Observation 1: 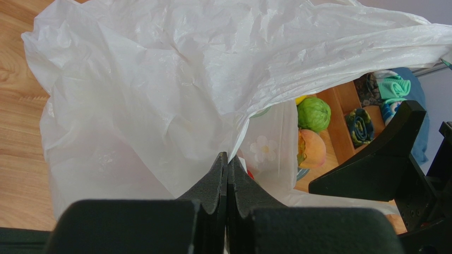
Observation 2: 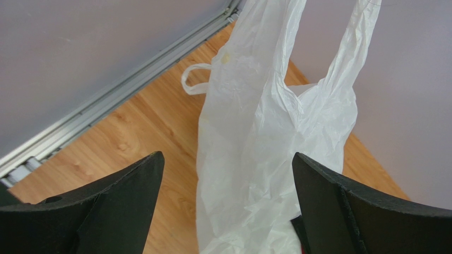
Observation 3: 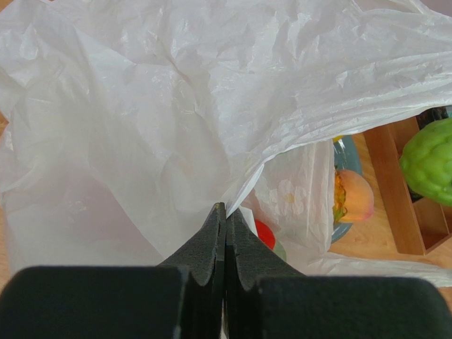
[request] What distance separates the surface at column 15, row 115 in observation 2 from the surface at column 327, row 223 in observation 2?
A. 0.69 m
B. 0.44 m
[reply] B. 0.44 m
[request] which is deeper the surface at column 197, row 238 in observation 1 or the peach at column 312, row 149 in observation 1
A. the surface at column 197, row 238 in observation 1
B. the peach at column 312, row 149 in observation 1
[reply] B. the peach at column 312, row 149 in observation 1
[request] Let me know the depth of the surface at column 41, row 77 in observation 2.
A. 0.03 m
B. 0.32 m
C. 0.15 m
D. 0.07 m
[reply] B. 0.32 m
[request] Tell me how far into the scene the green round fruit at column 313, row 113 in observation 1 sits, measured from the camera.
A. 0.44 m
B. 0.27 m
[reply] A. 0.44 m
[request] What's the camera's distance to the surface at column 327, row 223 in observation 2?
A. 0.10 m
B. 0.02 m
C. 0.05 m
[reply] A. 0.10 m
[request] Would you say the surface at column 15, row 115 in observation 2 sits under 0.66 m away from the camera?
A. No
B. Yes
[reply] B. Yes
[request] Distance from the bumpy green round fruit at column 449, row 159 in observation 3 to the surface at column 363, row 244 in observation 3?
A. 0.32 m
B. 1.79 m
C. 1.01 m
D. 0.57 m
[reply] A. 0.32 m
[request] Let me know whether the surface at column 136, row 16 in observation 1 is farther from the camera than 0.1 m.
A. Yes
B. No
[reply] A. Yes
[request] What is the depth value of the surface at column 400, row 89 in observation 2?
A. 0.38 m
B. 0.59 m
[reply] B. 0.59 m
